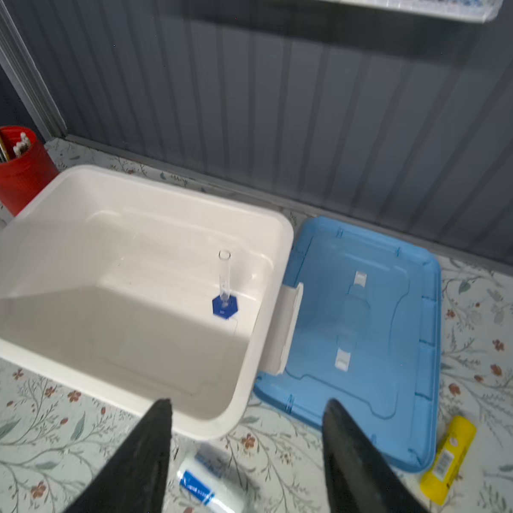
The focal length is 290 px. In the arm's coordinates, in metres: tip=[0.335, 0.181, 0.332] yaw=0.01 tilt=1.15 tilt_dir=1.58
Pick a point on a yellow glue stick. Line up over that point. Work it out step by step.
Yellow glue stick: pixel (435, 485)
Spot straight below the gripper: (243, 475)
Offset right in the image ~ 0.215 m
Offset up in the image ~ -0.010 m
Image right, in the arm's axes = (cos(yaw), sin(yaw)) = (cos(0.01), sin(0.01)) = (1.000, 0.010)
Image up, in the arm's axes = (-sin(yaw), cos(yaw)) = (-0.010, 1.000)
Move = offset right * image right + offset up * image up = 0.215 * (1.000, 0.010) + (-0.010) * (-0.010, 1.000) = (0.215, -0.008) m
Target = tip + move = (0.335, 0.181) + (0.215, -0.008) = (0.550, 0.173) m
Distance to move = sqrt(0.215**2 + (-0.008)**2) = 0.215 m
Lined up before moving (within 0.02 m)? 0.215 >= 0.02, so no
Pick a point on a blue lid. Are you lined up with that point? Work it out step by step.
Blue lid: pixel (364, 357)
Spot straight below the gripper: (243, 475)
Offset right in the image ~ 0.174 m
Offset up in the image ~ 0.129 m
Image right, in the arm's axes = (cos(yaw), sin(yaw)) = (cos(0.01), sin(0.01)) = (1.000, 0.010)
Image up, in the arm's axes = (-sin(yaw), cos(yaw)) = (-0.010, 1.000)
Move = offset right * image right + offset up * image up = 0.174 * (1.000, 0.010) + 0.129 * (-0.010, 1.000) = (0.173, 0.131) m
Target = tip + move = (0.335, 0.181) + (0.173, 0.131) = (0.508, 0.312) m
Distance to move = sqrt(0.173**2 + 0.131**2) = 0.217 m
Lined up (within 0.02 m)? 0.217 >= 0.02, so no
